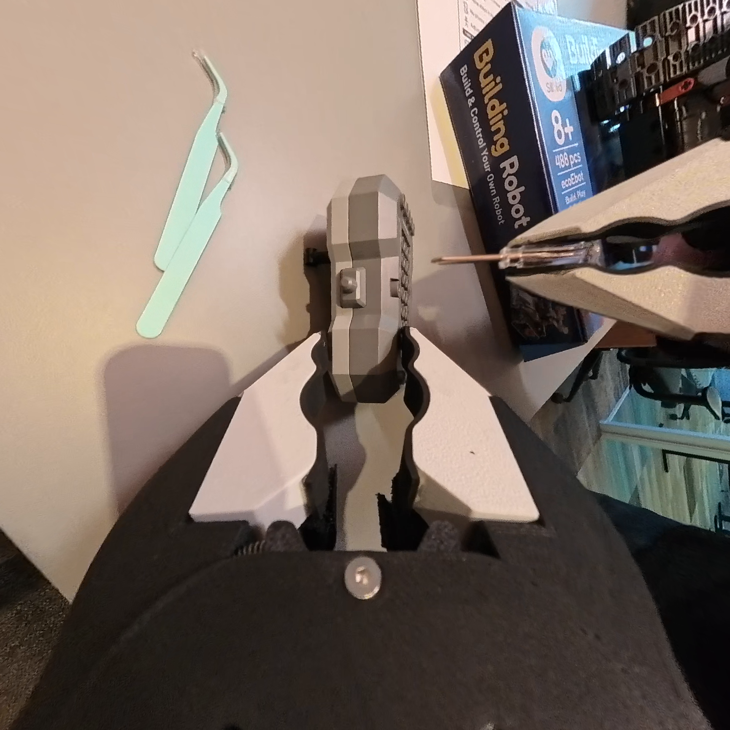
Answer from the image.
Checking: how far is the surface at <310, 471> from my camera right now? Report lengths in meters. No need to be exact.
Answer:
0.07 m
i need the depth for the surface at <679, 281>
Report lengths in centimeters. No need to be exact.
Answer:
10 cm
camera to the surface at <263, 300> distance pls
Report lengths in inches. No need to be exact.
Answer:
6 in
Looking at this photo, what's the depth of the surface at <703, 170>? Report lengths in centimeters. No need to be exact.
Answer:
10 cm
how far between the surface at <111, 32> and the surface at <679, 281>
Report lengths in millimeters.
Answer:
234 mm
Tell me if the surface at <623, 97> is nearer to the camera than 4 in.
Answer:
no
